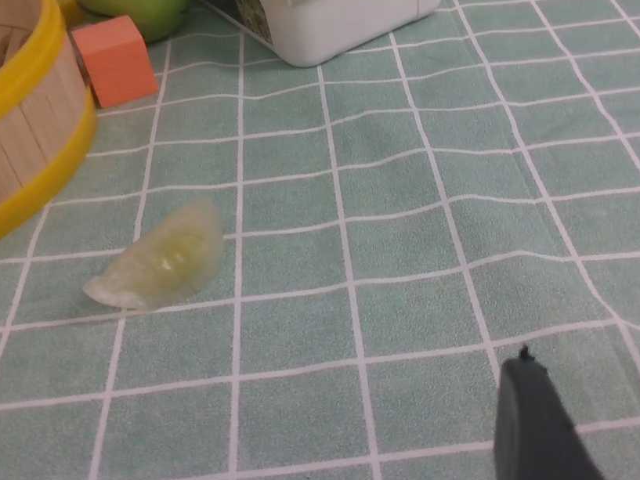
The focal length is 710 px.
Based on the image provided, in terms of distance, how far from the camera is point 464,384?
0.842 ft

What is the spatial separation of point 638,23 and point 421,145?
0.177 meters

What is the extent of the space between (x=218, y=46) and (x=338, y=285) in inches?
9.01

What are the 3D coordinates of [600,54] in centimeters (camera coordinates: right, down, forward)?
(16.1, -10.7, 40.8)

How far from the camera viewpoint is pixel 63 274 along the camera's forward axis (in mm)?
322

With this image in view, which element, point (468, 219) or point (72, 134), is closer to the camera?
point (468, 219)

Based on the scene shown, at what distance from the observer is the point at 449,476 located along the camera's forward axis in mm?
232

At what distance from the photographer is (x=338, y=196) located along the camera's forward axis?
1.118 feet

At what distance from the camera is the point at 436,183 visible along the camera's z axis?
338 mm

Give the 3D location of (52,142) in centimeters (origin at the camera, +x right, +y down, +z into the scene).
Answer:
(-13.4, -4.9, 35.8)

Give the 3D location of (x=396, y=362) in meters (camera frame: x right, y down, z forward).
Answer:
(0.029, 0.046, 0.267)

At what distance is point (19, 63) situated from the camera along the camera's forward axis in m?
0.333

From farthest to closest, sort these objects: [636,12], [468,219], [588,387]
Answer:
[636,12] → [468,219] → [588,387]

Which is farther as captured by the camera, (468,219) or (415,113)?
(415,113)

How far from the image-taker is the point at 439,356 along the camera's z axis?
0.875 feet

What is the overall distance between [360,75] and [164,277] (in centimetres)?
18.7

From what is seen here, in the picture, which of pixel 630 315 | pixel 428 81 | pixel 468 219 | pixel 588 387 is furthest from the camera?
pixel 428 81

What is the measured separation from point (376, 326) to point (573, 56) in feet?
0.746

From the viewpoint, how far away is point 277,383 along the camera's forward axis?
26.6 centimetres

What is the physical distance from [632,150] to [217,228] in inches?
7.92

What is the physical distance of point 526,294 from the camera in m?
0.284

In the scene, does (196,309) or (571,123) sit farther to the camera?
(571,123)

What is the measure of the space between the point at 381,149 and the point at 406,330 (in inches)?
4.67
